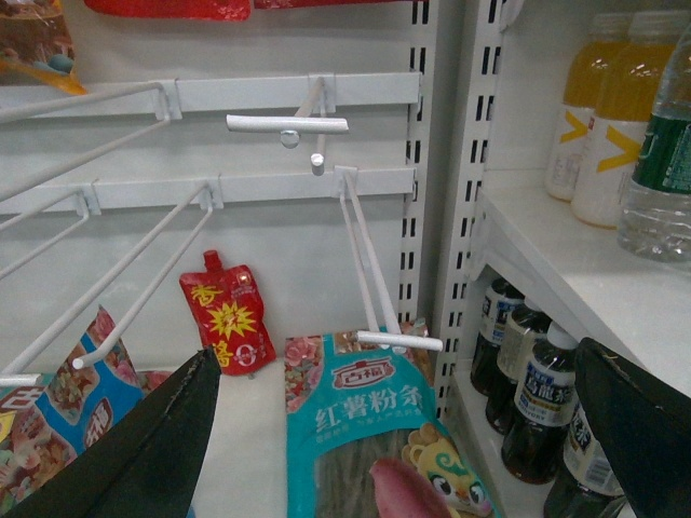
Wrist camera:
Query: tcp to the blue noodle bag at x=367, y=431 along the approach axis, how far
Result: That'd be 233mm.
